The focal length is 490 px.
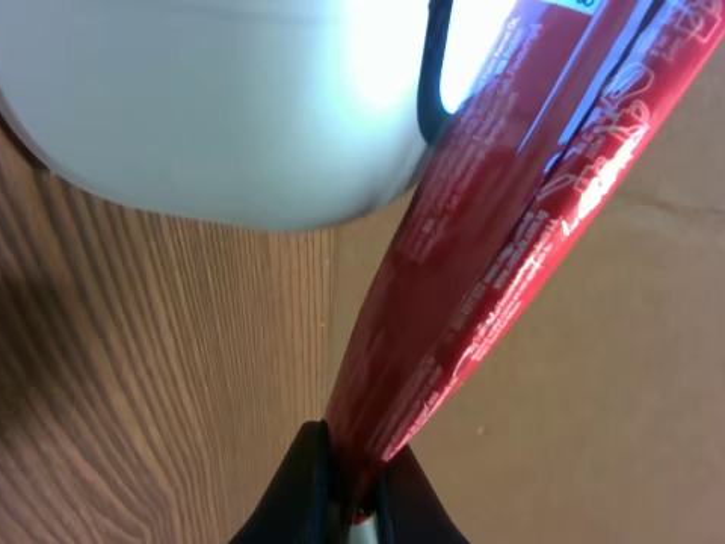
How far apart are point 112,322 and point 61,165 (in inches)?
1.86

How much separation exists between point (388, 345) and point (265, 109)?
40 millimetres

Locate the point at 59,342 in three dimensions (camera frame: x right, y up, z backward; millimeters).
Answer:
(-64, -15, -102)

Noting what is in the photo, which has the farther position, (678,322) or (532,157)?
(678,322)

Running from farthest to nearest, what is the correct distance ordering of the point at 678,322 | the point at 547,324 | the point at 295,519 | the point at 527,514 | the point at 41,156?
the point at 527,514
the point at 547,324
the point at 678,322
the point at 41,156
the point at 295,519

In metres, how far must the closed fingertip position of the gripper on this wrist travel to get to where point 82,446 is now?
0.071

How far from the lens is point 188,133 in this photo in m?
0.070

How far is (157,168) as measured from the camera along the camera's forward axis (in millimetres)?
74

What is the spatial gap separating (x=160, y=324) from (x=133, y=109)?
0.255ft

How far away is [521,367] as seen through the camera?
0.972 ft

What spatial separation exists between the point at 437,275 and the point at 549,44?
0.117 feet

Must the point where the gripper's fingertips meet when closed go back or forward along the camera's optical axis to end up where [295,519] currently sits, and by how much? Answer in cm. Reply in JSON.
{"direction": "back", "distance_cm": 3.5}

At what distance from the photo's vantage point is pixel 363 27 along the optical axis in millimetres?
61

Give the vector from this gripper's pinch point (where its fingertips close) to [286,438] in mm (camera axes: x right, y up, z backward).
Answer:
(-42, -59, -178)

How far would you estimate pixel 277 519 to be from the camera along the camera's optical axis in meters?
0.060

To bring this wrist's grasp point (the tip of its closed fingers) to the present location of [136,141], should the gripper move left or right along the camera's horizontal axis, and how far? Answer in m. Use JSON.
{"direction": "left", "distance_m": 0.033}

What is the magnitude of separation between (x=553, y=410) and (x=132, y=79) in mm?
307

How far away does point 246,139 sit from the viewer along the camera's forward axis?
6.9 cm

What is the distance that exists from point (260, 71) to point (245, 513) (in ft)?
0.779

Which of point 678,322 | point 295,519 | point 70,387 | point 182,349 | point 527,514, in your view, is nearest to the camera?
point 295,519

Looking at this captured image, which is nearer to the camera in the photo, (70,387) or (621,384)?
(70,387)

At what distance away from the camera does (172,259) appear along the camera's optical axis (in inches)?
5.12

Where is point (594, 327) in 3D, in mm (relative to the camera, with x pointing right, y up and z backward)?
(124, -30, -262)

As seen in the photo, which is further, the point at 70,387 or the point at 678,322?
the point at 678,322

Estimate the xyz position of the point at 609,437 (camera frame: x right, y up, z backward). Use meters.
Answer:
(0.154, -0.103, -0.305)

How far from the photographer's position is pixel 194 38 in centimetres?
6.1

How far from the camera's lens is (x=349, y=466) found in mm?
80
